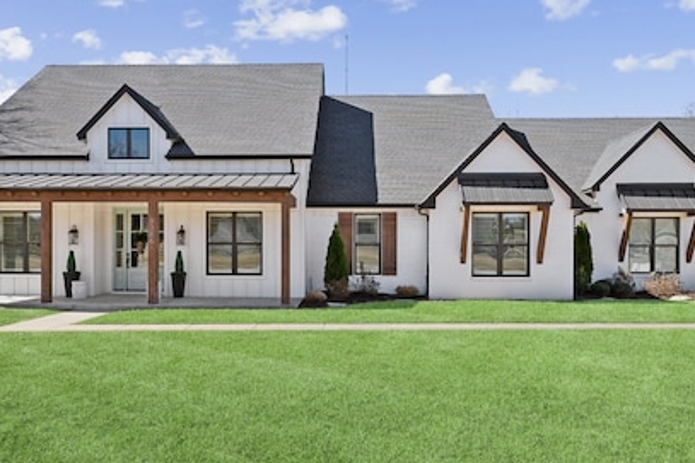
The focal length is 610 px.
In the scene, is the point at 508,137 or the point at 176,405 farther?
the point at 508,137

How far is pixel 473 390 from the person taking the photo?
24.6ft

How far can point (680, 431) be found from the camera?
19.9 ft

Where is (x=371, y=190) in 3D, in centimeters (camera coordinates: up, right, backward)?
(133, 81, -2026)

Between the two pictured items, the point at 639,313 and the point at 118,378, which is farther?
the point at 639,313

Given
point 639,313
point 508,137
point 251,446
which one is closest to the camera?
point 251,446

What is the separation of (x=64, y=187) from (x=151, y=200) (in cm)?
247

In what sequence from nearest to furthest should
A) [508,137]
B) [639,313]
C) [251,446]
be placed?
[251,446] → [639,313] → [508,137]

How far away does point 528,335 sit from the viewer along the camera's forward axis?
1130 cm

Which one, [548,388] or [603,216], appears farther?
[603,216]

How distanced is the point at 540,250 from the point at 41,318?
13.8m

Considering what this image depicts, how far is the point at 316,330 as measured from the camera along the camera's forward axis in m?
12.1

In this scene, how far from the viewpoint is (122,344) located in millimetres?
10472

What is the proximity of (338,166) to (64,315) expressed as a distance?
1024 cm

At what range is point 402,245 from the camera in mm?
19674

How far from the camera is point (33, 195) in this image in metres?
17.4

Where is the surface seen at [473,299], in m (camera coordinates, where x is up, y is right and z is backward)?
(-2.09, 3.87, -18.30)

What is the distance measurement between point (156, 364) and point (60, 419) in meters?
2.36

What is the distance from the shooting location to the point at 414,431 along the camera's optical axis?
20.2ft

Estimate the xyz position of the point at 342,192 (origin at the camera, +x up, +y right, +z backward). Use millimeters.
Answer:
(1270, -149, -20222)

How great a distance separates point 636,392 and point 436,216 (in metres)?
11.9

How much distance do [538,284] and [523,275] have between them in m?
0.54

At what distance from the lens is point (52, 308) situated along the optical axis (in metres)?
16.2
